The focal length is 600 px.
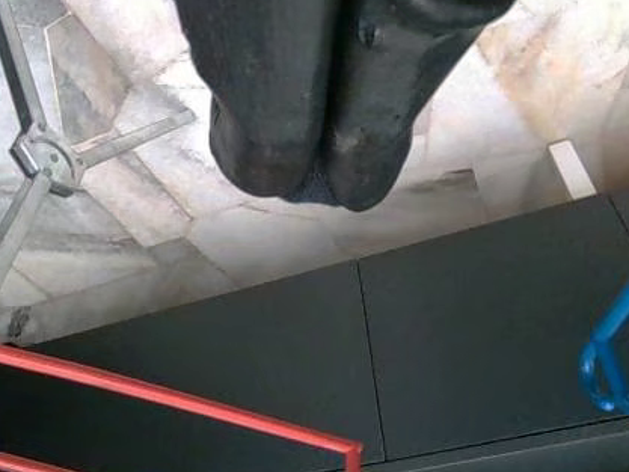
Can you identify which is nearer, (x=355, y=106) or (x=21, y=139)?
(x=355, y=106)

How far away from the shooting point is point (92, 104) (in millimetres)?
856

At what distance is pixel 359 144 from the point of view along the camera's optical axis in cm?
7.6

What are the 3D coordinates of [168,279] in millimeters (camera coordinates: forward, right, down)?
(1169, -286, 85)

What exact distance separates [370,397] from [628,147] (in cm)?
60.1

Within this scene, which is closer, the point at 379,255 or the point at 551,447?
the point at 551,447

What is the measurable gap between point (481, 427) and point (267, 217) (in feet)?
1.83

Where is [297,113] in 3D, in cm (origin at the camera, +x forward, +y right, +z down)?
(7.2, -0.2, -1.5)

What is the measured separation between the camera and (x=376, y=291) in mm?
790

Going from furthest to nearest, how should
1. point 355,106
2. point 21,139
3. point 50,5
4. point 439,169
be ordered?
point 439,169 → point 50,5 → point 21,139 → point 355,106

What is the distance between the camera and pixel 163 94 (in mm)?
852

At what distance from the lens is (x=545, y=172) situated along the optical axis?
98.1 cm

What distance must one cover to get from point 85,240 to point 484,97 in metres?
0.72

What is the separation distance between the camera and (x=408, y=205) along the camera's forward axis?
1.03 m

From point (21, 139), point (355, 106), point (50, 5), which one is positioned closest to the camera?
point (355, 106)

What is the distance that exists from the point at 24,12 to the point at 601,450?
832 mm

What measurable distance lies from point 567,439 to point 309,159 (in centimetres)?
58.3

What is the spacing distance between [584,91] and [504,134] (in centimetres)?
12.5

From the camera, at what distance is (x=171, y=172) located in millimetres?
964

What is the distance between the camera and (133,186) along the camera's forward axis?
0.98 metres

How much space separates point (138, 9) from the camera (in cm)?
76.2

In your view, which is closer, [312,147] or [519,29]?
[312,147]

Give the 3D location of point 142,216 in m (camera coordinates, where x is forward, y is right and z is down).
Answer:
(1.036, -0.298, -0.035)
